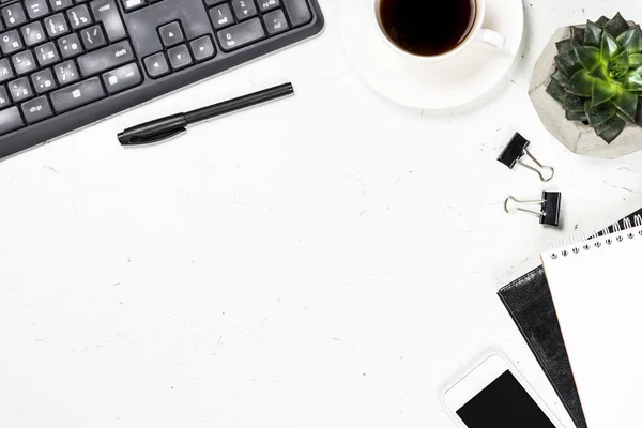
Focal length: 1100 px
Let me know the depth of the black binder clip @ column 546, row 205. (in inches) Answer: The camera is 33.6 inches from the black binder clip @ column 546, row 205.
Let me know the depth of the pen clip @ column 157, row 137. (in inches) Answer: The camera is 34.1 inches from the pen clip @ column 157, row 137.
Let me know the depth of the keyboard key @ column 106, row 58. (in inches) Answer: The camera is 33.0 inches from the keyboard key @ column 106, row 58.
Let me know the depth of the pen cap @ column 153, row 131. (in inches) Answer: The camera is 33.9 inches from the pen cap @ column 153, row 131.
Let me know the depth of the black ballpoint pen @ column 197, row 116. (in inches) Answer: The camera is 33.9 inches from the black ballpoint pen @ column 197, row 116.
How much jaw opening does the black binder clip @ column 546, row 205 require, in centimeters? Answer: Roughly 2.4 centimeters.
